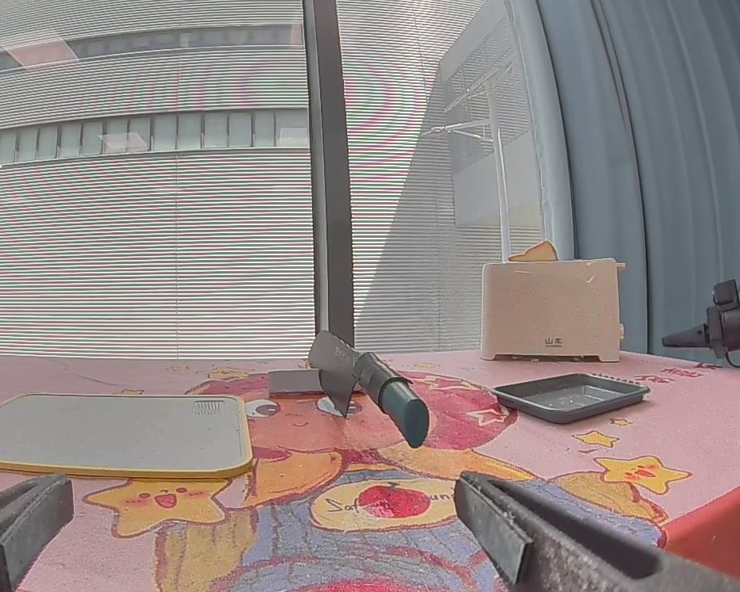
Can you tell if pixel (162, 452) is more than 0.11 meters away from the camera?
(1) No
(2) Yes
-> (2)
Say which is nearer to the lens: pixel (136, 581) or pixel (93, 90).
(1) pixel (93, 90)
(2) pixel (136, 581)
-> (2)
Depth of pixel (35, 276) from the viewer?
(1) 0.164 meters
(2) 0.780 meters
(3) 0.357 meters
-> (2)
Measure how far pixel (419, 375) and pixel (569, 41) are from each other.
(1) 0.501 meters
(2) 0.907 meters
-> (2)
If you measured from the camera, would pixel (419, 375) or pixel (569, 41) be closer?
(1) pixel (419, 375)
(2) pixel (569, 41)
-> (1)
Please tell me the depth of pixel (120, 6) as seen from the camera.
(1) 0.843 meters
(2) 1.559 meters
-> (1)
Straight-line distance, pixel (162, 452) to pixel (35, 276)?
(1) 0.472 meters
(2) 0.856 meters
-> (2)
